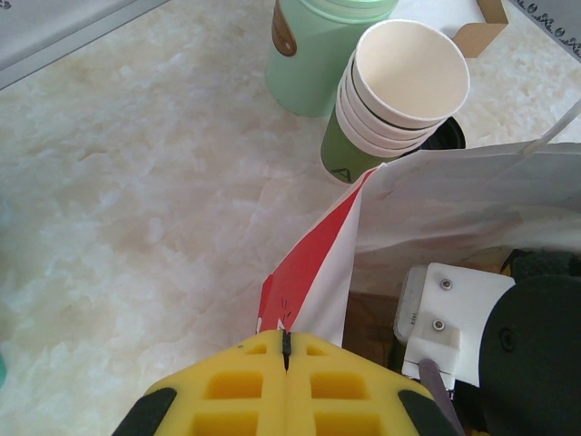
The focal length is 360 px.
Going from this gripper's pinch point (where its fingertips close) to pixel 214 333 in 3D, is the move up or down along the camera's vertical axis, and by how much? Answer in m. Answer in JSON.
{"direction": "down", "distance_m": 0.070}

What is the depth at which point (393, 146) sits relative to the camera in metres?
0.283

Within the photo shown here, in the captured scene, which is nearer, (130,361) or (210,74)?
(130,361)

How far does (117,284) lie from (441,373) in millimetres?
283

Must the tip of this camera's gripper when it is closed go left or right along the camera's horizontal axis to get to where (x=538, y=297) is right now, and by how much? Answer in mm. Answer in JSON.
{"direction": "right", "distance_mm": 61}

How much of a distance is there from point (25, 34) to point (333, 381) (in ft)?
1.587

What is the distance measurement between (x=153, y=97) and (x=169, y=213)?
13.5 cm

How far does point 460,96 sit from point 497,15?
28.7cm

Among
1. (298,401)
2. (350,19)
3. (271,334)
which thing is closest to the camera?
(298,401)

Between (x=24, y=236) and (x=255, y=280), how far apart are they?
8.62 inches

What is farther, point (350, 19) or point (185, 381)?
point (350, 19)

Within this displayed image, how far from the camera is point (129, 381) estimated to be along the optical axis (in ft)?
1.009

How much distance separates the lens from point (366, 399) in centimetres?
6.5

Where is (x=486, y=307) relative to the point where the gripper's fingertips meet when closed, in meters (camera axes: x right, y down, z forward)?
(0.090, 0.005, 0.067)

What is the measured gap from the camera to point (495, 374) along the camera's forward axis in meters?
0.100

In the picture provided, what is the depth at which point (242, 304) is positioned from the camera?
34.1cm

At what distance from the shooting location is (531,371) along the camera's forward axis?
8.7 cm

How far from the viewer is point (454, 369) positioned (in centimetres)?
15.4

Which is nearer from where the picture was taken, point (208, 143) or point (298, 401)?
point (298, 401)

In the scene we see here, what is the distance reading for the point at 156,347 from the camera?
31.9 cm

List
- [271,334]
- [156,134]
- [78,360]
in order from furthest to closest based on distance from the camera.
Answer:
[156,134] → [78,360] → [271,334]

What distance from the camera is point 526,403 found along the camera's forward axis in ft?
0.287

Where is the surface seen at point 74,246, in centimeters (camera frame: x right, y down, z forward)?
(-19.6, 2.4, 33.2)

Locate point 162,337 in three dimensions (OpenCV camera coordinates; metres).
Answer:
(-0.111, 0.105, 0.322)

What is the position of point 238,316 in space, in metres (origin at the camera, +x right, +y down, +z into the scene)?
(-0.044, 0.090, 0.337)

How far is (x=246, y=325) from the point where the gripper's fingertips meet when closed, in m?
0.253

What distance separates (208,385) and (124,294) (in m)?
0.294
